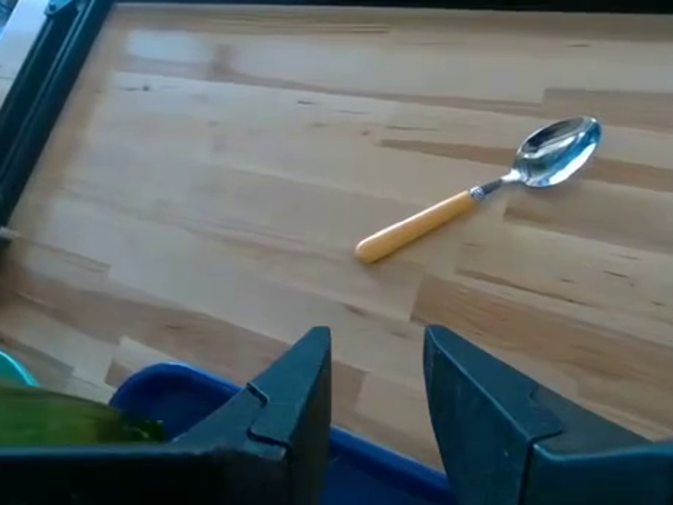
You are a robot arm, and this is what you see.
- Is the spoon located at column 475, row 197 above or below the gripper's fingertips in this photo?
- above
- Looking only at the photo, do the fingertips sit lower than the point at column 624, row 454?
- no
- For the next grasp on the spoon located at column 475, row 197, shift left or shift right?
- right
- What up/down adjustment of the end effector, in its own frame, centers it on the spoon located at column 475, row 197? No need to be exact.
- down: 0.02 m
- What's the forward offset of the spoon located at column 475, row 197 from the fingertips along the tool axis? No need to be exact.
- about 0.26 m
